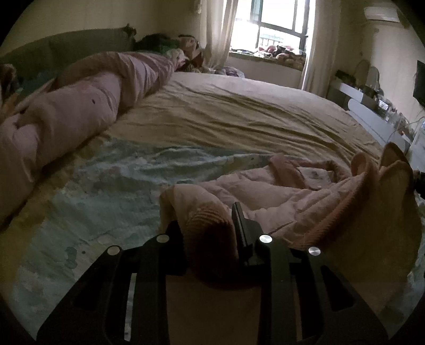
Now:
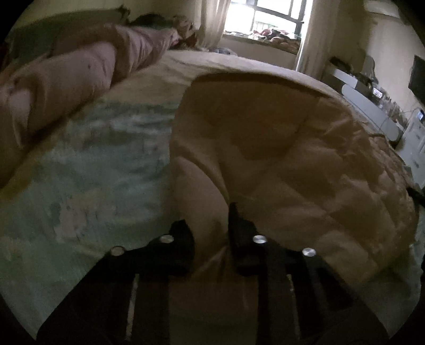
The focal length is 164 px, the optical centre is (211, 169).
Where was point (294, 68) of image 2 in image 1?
[300, 86]
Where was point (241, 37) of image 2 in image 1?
[247, 55]
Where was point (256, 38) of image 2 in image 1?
[262, 55]
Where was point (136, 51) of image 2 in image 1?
[141, 80]
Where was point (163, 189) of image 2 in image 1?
hidden
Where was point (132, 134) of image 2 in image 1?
[139, 181]
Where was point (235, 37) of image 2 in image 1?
[241, 55]
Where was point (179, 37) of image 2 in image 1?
[186, 58]
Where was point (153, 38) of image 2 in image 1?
[158, 64]
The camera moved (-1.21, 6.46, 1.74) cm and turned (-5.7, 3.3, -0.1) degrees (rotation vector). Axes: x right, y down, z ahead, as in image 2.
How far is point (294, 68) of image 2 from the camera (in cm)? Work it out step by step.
In image 1: (300, 86)
Lens distortion: too large to triangulate
Depth ≈ 194.0 cm
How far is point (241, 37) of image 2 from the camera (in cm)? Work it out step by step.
In image 1: (247, 55)
Lens distortion: too large to triangulate
Depth ≈ 180.8 cm
